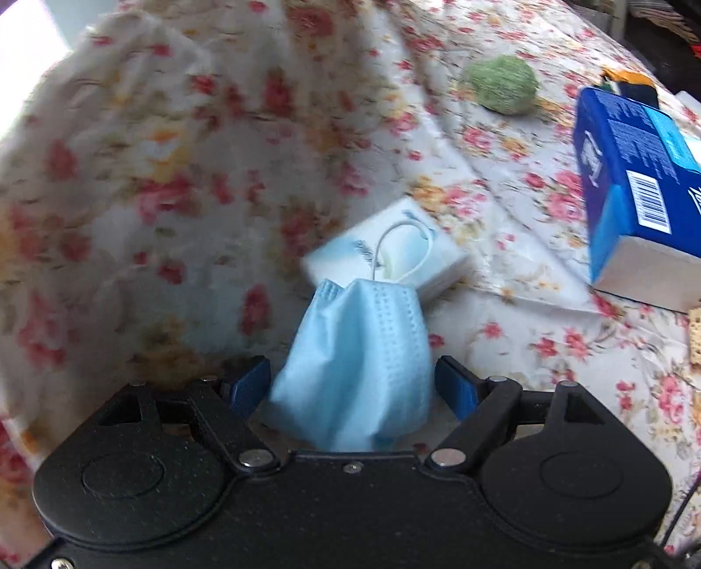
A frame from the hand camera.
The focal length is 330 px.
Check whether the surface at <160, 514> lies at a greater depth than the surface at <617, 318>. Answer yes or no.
No.

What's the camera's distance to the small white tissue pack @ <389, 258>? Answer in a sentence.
The range from the camera to the small white tissue pack @ <389, 258> is 0.151 metres.

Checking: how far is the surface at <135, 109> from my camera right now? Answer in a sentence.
From the lens, the surface at <135, 109> is about 0.092 metres away.

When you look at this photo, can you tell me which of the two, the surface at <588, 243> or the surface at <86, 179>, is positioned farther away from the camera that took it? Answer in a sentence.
In terms of distance to the camera, between the surface at <588, 243> and the surface at <86, 179> the larger belongs to the surface at <588, 243>.

